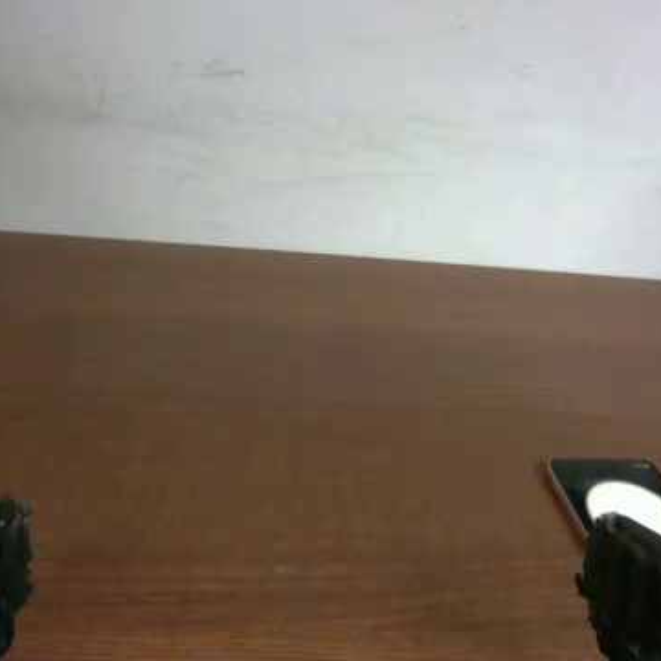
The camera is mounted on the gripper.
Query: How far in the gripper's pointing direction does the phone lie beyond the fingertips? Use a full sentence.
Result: Along the gripper's pointing direction, the phone lies ahead of the fingertips by 20.8 centimetres.
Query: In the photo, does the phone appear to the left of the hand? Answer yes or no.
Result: no
